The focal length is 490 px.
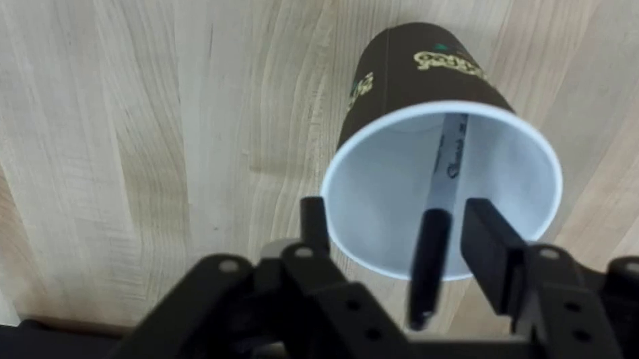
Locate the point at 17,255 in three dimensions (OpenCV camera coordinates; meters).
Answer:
(-0.241, 0.061, 0.389)

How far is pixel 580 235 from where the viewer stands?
34.2cm

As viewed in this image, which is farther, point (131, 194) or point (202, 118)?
point (131, 194)

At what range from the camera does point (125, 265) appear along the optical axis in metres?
0.388

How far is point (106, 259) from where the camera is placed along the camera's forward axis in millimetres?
384

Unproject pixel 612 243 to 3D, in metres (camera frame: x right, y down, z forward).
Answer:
(0.201, 0.044, 0.345)

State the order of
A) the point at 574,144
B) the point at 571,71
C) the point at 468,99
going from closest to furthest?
the point at 468,99
the point at 571,71
the point at 574,144

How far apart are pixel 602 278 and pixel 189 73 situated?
228mm

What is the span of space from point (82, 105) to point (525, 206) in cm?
25.3

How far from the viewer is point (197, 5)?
255 mm

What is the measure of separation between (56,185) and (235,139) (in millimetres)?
137

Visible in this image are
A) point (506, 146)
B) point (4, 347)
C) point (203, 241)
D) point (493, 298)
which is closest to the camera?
point (493, 298)

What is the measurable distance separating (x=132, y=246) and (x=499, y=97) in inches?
11.62

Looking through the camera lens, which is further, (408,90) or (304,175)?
(304,175)

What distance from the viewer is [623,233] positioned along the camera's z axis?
0.339 m

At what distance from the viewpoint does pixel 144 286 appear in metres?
0.403

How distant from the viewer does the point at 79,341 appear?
0.423m

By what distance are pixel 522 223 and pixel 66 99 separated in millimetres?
261

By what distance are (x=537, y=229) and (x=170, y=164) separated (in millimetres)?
226

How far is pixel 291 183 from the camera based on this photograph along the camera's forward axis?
1.073ft

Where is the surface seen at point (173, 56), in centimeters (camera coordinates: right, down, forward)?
(-8.2, -6.9, 27.4)

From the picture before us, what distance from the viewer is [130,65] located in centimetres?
27.9

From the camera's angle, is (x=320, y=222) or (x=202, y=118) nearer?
(x=320, y=222)
